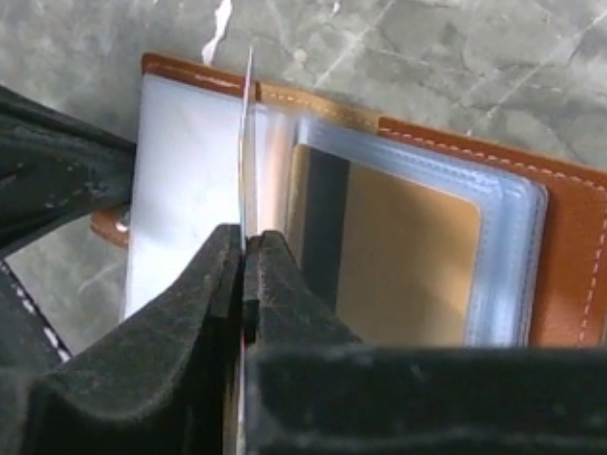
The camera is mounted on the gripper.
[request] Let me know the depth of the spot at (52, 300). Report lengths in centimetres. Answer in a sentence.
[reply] The depth of the spot at (52, 300) is 32.7 centimetres.
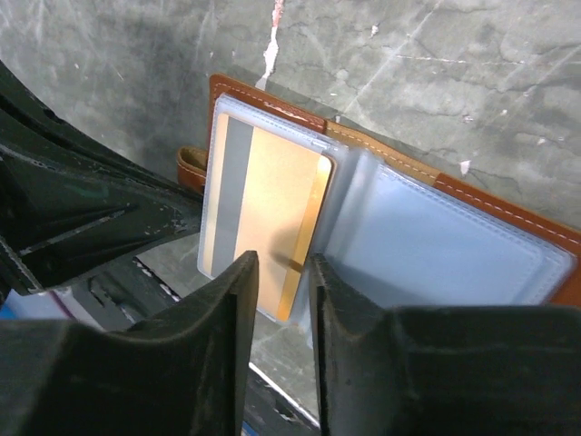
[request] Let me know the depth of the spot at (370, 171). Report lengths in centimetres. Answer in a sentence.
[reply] The depth of the spot at (370, 171) is 12.2 centimetres.
